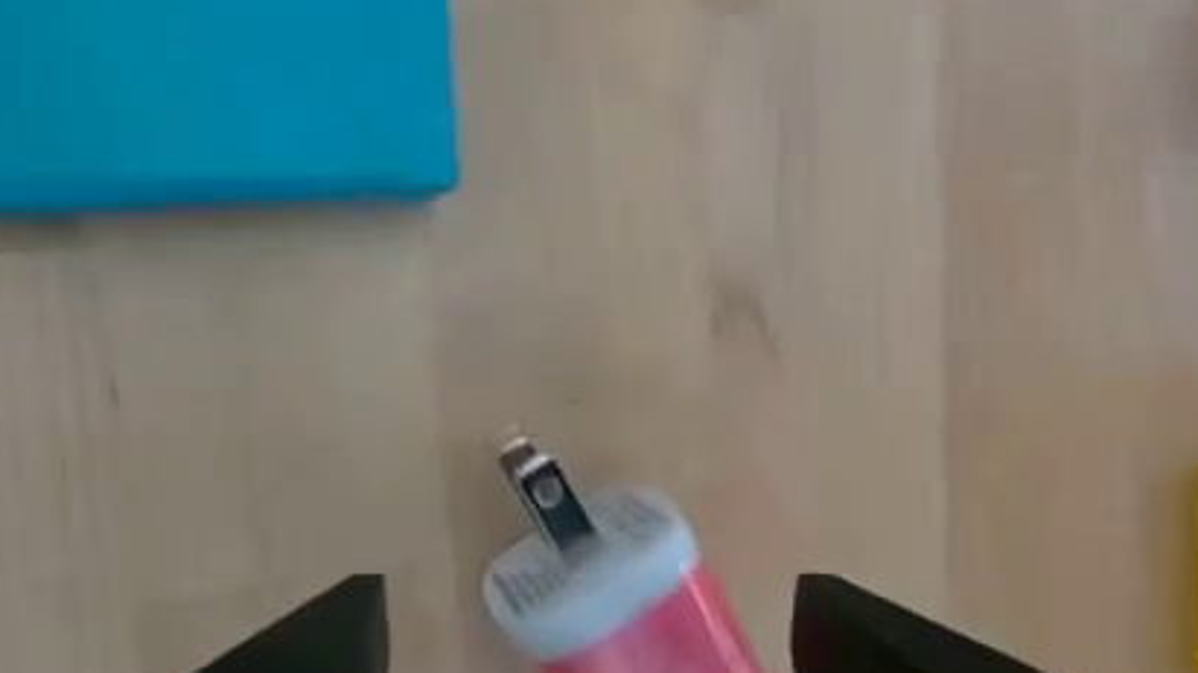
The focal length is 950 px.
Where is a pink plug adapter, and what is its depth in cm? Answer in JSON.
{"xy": [625, 645], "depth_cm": 12.7}
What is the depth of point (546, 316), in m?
0.151
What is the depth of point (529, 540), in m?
0.148
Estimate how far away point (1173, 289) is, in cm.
19.0
